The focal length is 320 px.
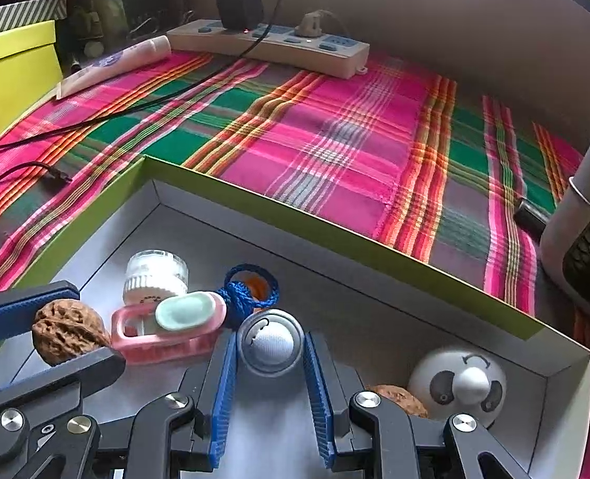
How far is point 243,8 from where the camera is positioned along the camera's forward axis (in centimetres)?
29.8

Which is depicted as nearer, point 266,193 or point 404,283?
point 404,283

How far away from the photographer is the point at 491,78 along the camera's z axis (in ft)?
1.128

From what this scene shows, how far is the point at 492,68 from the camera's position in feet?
1.096

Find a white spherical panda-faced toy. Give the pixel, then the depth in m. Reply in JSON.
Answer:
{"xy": [457, 386], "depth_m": 0.098}

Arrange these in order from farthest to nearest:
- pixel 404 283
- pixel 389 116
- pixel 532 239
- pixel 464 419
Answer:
pixel 389 116 > pixel 532 239 > pixel 404 283 > pixel 464 419

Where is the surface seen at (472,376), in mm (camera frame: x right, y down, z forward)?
(67, 49, 98)

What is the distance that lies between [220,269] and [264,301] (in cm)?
3.6

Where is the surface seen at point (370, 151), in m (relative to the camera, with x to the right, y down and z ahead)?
(0.053, -0.062, 0.217)

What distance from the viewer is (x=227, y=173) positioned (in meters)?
0.191

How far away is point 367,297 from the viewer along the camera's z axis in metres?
0.143

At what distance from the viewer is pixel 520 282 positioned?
0.158 metres

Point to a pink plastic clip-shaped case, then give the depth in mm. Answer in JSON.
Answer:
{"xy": [162, 336], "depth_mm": 106}

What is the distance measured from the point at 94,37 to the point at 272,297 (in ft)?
1.667

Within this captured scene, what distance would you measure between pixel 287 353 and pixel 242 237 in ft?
0.222

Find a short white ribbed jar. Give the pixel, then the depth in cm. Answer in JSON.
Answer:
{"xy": [157, 276], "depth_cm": 11.4}

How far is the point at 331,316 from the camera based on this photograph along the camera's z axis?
13.7 cm

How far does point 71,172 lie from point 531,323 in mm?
290

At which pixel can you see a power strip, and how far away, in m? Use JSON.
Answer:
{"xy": [269, 44], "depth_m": 0.303}

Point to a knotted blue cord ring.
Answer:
(246, 292)

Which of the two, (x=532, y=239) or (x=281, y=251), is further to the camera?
(x=532, y=239)

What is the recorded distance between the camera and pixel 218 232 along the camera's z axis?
160mm
